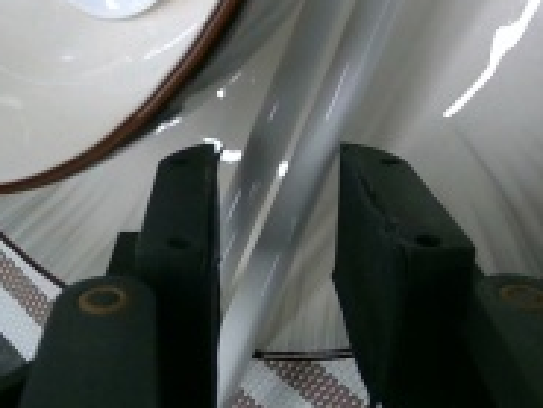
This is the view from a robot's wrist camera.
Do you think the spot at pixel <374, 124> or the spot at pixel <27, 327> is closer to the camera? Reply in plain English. Looks like the spot at pixel <374, 124>.
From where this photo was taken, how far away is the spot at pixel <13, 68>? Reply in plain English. Its depth is about 121 millimeters.
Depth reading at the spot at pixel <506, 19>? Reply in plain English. Roughly 118 millimeters from the viewpoint.
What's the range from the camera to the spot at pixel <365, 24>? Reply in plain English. About 124 millimeters from the camera.
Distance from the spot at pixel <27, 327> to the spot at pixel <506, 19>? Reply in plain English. About 166 millimeters apart.
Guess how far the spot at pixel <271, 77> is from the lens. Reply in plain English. 124 millimeters or so.
